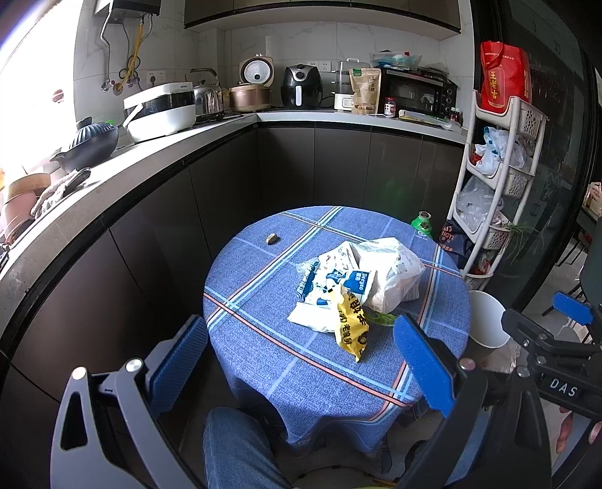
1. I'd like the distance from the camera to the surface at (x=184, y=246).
63 cm.
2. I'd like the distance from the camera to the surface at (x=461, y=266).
98 cm.
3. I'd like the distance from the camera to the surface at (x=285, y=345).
34 cm.
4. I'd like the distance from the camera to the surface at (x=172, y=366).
8 cm.
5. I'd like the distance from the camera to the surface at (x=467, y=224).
93 cm.
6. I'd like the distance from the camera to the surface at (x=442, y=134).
100 cm.
